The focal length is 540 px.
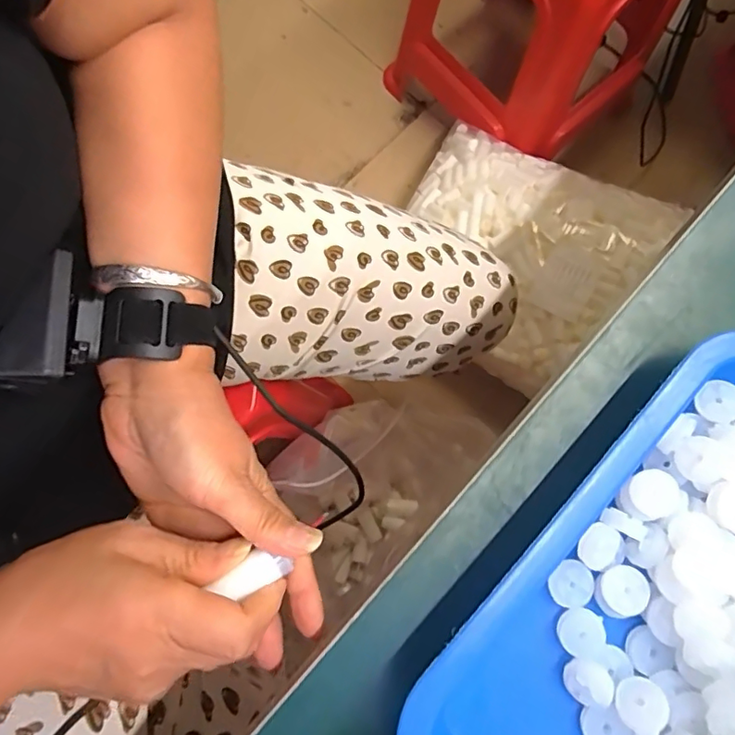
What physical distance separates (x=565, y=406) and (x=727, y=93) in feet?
4.268

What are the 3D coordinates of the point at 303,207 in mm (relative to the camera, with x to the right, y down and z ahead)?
(-56, -142, 462)

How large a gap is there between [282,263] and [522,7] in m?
1.062

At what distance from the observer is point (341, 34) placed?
3.761 ft

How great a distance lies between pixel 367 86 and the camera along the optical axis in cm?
111.8

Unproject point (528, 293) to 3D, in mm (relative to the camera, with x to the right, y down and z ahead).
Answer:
(250, -119, 824)

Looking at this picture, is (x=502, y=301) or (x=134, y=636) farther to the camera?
(x=502, y=301)

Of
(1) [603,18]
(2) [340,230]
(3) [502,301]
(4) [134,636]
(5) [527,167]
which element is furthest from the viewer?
(5) [527,167]

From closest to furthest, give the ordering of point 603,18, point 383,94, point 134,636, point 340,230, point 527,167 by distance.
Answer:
point 134,636 < point 340,230 < point 603,18 < point 527,167 < point 383,94

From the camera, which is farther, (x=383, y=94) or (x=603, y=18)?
(x=383, y=94)

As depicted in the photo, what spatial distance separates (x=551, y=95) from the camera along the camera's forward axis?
0.907 m

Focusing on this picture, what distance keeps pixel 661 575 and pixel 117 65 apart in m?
0.354

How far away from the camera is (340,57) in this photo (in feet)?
3.705

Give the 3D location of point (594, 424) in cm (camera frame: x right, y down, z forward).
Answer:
(11.7, 2.8, 27.7)

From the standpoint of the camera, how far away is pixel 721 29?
1.193 metres

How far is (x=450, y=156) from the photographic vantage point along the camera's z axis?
36.17 inches

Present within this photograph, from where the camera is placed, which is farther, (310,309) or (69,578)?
(310,309)

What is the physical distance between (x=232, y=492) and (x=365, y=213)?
1.011 ft

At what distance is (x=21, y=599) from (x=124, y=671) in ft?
0.175

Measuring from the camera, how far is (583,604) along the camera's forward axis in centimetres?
25.9

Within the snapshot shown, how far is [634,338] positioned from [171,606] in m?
0.258

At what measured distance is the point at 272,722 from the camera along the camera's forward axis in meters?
0.265

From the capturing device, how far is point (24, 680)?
247 mm
